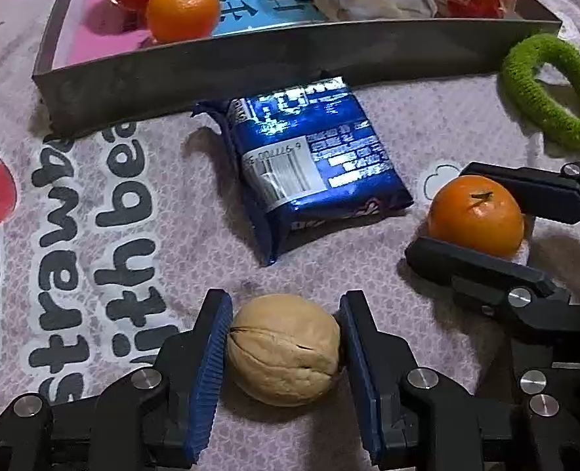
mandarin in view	yes
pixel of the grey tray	(296,61)
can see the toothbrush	no
